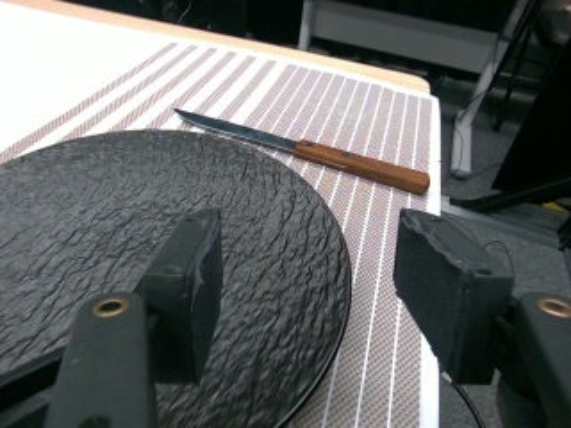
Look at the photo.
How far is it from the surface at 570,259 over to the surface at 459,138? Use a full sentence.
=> The Euclidean distance from the surface at 570,259 to the surface at 459,138 measures 61.4 cm.
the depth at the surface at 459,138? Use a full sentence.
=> The surface at 459,138 is at a depth of 156.7 cm.
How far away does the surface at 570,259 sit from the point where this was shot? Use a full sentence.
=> From the lens, the surface at 570,259 is about 116.9 cm away.
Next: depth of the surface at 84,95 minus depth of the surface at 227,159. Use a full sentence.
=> Taking the surface at 227,159 as the reference, the surface at 84,95 is farther away by 8.2 cm.
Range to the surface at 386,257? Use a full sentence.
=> From the lens, the surface at 386,257 is about 22.9 cm away.
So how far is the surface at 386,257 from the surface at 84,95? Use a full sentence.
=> A straight line from the surface at 386,257 to the surface at 84,95 would be 28.5 cm long.
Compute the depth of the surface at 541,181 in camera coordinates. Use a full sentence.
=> In camera coordinates, the surface at 541,181 has a depth of 120.1 cm.
